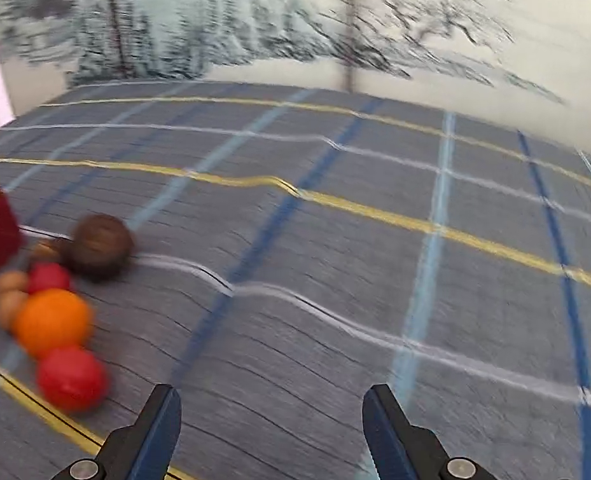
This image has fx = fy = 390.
| estimated depth of the surface at x=229, y=359 | 6.9 inches |
| estimated depth of the surface at x=155, y=173 | 13.1 inches |
| estimated depth of the surface at x=242, y=171 | 13.0 inches |
| estimated depth of the surface at x=39, y=65 | 31.3 inches |
| estimated depth of the surface at x=312, y=275 | 8.9 inches |
